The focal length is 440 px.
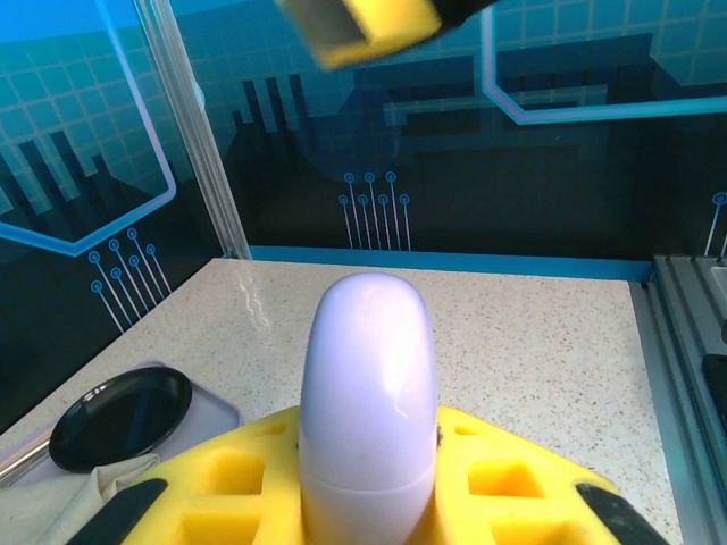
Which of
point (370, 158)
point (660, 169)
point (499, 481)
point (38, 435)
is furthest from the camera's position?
point (370, 158)

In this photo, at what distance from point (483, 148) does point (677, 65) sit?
0.239 meters

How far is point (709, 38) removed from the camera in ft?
1.600

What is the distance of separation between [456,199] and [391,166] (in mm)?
115

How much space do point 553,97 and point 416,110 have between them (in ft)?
0.607

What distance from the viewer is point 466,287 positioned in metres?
0.636

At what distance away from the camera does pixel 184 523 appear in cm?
5.6

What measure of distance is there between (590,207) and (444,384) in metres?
0.347

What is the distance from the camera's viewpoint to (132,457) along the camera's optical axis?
437 millimetres

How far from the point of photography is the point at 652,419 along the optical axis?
40.7 cm

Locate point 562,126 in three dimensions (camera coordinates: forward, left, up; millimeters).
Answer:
(585, -265, 193)

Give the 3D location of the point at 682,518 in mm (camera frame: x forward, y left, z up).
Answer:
(336, -245, -189)

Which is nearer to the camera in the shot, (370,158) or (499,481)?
(499,481)

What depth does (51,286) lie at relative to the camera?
0.582m

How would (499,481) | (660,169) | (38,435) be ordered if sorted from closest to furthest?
(499,481), (38,435), (660,169)

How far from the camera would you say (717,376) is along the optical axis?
431 millimetres

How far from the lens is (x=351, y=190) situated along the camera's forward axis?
0.751 metres

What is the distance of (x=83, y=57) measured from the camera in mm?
605

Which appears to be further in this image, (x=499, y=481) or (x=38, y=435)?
(x=38, y=435)

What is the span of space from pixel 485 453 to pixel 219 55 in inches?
30.69

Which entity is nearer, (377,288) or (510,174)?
(377,288)

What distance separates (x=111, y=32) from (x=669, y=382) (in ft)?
2.792

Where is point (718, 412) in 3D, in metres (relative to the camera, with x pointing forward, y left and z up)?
(0.402, -0.326, -0.129)
